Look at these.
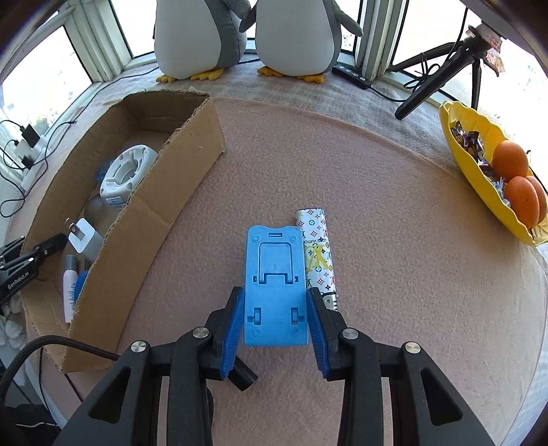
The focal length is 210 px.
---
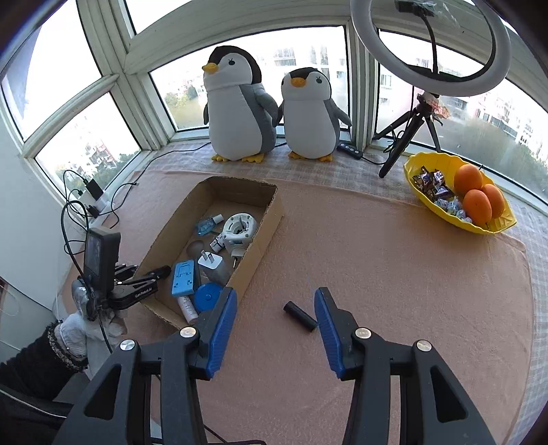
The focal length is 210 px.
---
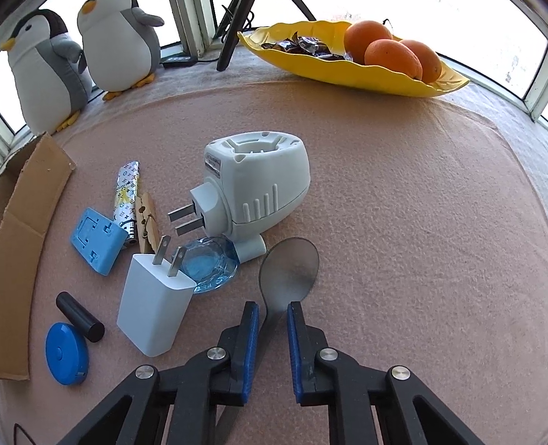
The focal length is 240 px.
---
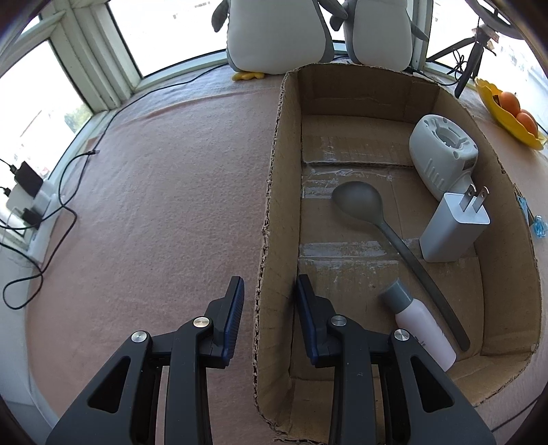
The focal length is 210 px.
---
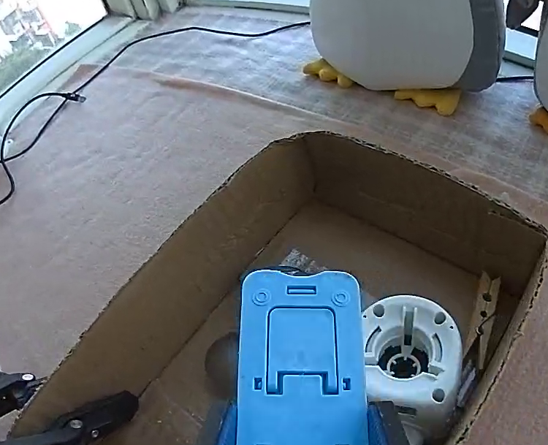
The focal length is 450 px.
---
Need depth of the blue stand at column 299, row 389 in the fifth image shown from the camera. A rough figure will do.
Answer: 111mm
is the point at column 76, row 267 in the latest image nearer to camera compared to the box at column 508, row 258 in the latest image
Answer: No
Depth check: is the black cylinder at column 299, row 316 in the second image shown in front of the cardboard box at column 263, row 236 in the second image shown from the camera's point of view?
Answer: Yes
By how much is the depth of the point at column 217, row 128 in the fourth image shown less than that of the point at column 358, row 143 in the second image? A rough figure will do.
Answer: 218mm
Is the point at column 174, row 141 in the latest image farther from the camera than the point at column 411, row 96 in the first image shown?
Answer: Yes
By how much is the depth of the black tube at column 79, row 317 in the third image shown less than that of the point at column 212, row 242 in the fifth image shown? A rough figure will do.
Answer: 149mm
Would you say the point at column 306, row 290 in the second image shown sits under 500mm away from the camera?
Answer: Yes
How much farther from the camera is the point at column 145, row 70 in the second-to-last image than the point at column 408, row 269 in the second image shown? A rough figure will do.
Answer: 74mm
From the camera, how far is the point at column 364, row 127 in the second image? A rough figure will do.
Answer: 401mm
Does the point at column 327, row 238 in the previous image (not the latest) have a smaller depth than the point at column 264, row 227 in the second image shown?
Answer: Yes
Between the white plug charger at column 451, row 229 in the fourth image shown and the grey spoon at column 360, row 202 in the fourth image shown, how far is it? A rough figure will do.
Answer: 71mm
